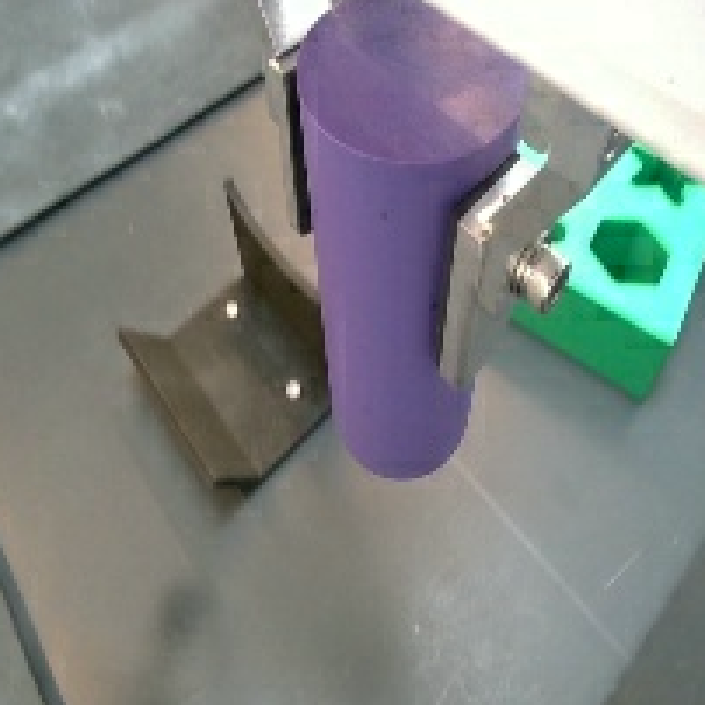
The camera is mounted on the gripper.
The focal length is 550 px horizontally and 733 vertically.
Q1. Estimate the distance from the camera to the spot at (102, 417). [centimeters]
A1. 38.5

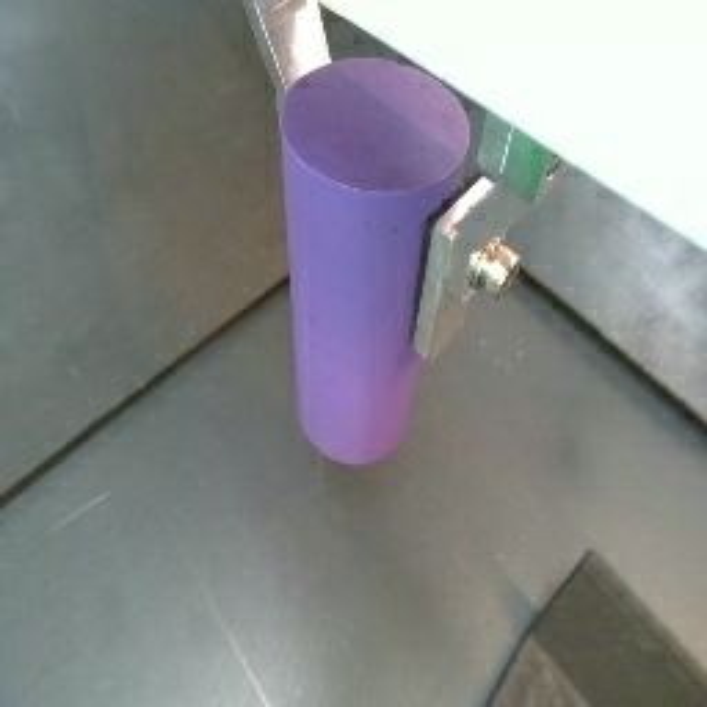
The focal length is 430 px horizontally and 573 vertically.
Q2. Estimate the distance from the camera to the spot at (357, 109). [centimeters]
A2. 12.7

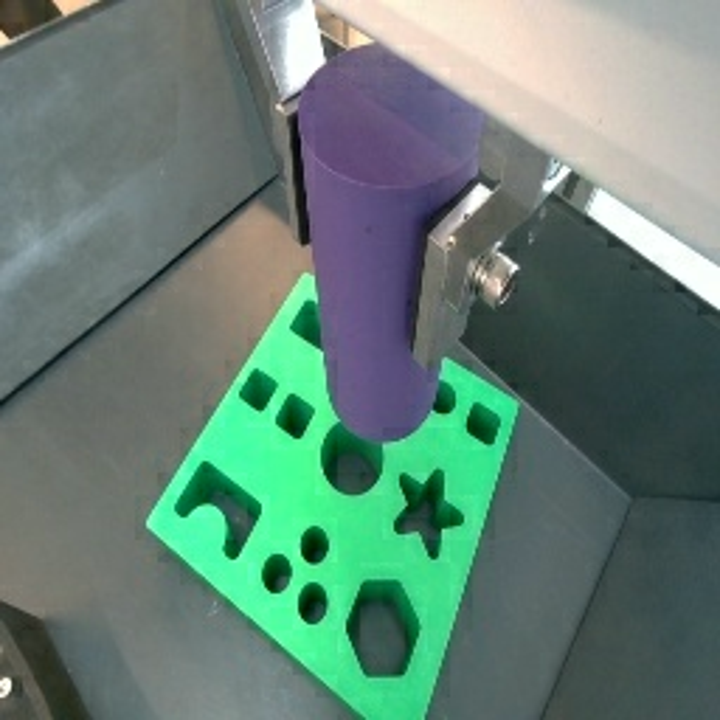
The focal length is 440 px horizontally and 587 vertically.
Q3. Estimate the distance from the camera to the spot at (341, 268). [centimeters]
A3. 13.3

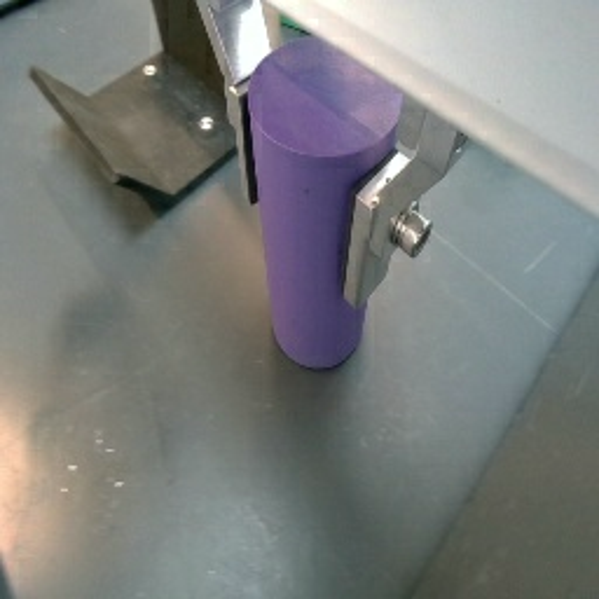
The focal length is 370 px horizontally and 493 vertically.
Q4. Estimate the distance from the camera to the spot at (153, 80). [centimeters]
A4. 28.8

